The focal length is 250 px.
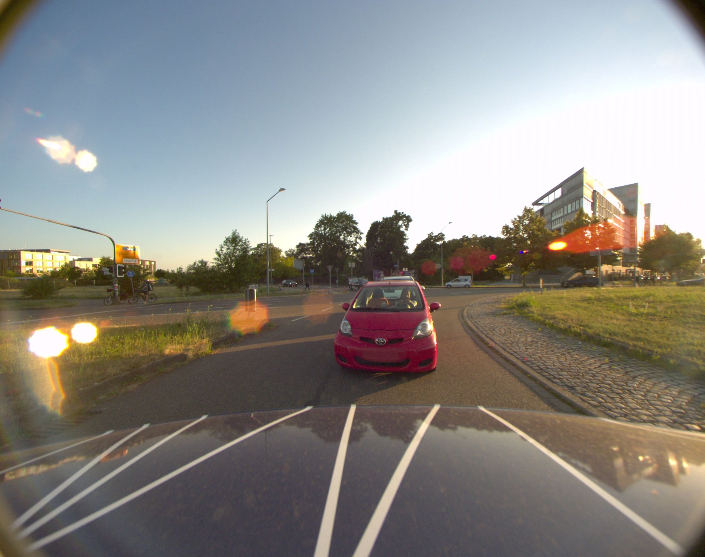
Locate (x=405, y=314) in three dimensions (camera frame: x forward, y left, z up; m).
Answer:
(5.19, -1.08, -0.69)

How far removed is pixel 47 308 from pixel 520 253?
5297cm

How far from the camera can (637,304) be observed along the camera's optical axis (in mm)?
9809

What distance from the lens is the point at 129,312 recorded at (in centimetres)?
1489

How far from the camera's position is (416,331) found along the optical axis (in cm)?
379

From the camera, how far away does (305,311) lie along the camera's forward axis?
12696mm

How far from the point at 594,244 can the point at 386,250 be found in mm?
33101

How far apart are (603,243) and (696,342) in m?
46.8

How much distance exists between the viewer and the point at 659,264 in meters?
44.4

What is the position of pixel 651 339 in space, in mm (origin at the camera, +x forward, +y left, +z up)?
(5002, -6005, -1181)

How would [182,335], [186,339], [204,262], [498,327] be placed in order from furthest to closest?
[204,262] > [498,327] > [182,335] > [186,339]

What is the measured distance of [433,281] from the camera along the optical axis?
55699 millimetres

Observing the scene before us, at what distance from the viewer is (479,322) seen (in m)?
8.22

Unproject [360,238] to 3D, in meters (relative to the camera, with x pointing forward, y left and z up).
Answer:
(70.93, -1.83, 12.25)

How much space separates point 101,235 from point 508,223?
51632mm

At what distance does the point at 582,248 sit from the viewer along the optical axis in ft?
129

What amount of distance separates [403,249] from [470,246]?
12.5 m

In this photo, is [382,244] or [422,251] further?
[422,251]

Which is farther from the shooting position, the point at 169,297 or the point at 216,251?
the point at 216,251

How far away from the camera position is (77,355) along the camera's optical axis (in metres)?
5.06

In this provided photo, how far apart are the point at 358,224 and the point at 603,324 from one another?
63.8 metres

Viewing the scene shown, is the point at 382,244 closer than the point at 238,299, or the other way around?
the point at 238,299

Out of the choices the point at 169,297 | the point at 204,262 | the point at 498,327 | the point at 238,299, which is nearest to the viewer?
the point at 498,327
